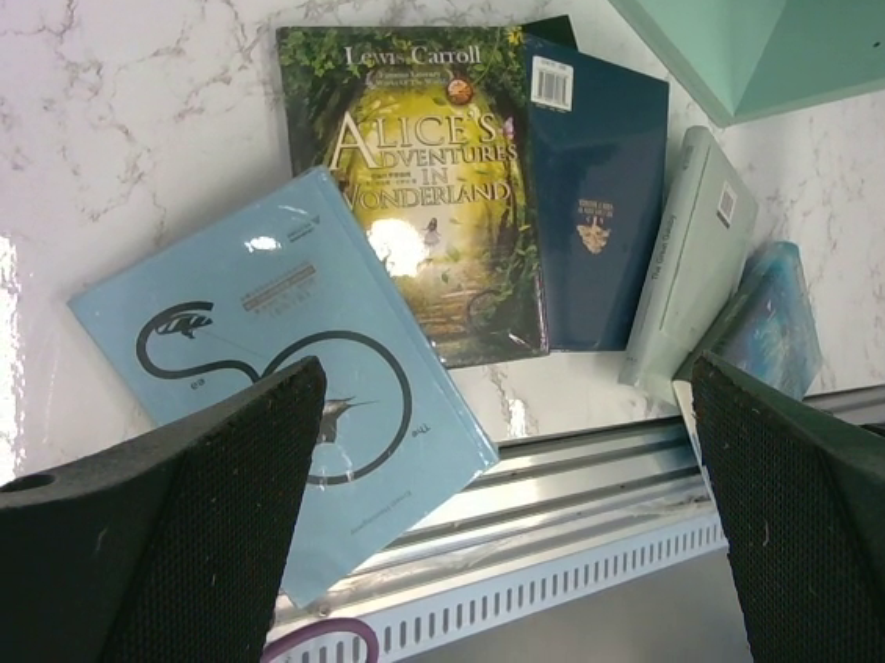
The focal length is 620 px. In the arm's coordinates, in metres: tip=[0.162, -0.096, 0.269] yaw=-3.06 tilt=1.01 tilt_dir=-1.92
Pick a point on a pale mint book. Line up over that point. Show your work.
Pale mint book: pixel (284, 282)
Where the gripper would land: (283, 324)
Gap right in the image ~ 0.000 m
Gap up in the image ~ 0.024 m
Image right, in the arm's axes = (cos(yaw), sin(yaw)) = (cos(-3.06), sin(-3.06)) = (-0.997, -0.082)
Image up, in the arm's axes = (-sin(yaw), cos(yaw)) = (0.082, -0.997)
Move = gap right * image right + gap up * image up = 0.000 * (-0.997, -0.082) + 0.024 * (0.082, -0.997) = (0.002, -0.024) m
New position = tip + move = (0.162, -0.096) + (0.002, -0.024) = (0.164, -0.120) m
Length of the move = sqrt(0.002**2 + (-0.024)**2) = 0.024 m
Lined up before moving (within 0.02 m)? 0.024 >= 0.02, so no
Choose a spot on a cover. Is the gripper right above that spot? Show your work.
Cover: pixel (412, 113)
Where the gripper would land: (283, 324)
Gap right in the image ~ 0.077 m
Gap up in the image ~ 0.128 m
Image right, in the arm's axes = (cos(yaw), sin(yaw)) = (cos(-3.06), sin(-3.06)) = (-0.997, -0.082)
Image up, in the arm's axes = (-sin(yaw), cos(yaw)) = (0.082, -0.997)
Move = gap right * image right + gap up * image up = 0.077 * (-0.997, -0.082) + 0.128 * (0.082, -0.997) = (-0.066, -0.134) m
New position = tip + move = (0.162, -0.096) + (-0.066, -0.134) = (0.096, -0.230) m
Length of the move = sqrt((-0.066)**2 + (-0.134)**2) = 0.149 m
Lined up (within 0.02 m)? 0.149 >= 0.02, so no
